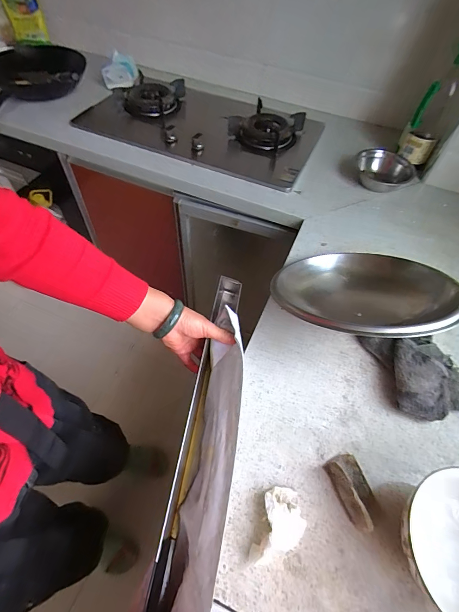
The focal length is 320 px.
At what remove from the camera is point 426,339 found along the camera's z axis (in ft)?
1.949

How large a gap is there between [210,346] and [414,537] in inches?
13.97

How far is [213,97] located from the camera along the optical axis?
3.775 feet

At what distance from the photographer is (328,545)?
1.398 ft

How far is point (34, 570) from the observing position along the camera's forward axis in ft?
1.448

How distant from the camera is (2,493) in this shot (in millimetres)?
332

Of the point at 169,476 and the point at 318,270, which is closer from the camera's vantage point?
the point at 318,270

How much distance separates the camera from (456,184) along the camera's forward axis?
2.959 ft

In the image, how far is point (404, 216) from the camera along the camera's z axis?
0.829 m

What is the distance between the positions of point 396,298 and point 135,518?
0.993m

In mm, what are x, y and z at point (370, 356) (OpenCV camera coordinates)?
(257, 93, 591)

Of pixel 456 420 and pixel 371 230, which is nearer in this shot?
pixel 456 420

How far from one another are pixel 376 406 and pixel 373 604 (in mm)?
253

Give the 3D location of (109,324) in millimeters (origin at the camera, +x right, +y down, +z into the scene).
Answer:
(-569, 89, 1535)

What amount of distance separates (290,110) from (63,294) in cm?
100.2

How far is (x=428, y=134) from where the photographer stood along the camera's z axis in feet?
2.886

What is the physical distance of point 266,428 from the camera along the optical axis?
0.507 meters

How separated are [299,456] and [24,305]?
56.55 inches

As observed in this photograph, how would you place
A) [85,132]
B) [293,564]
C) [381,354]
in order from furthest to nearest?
1. [85,132]
2. [381,354]
3. [293,564]

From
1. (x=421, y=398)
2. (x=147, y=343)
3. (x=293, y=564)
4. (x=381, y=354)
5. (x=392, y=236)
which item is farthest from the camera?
(x=147, y=343)

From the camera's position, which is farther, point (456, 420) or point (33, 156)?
point (33, 156)

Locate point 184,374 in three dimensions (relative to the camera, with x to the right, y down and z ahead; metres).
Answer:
(-0.206, 0.313, 1.485)

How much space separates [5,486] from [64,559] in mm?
298
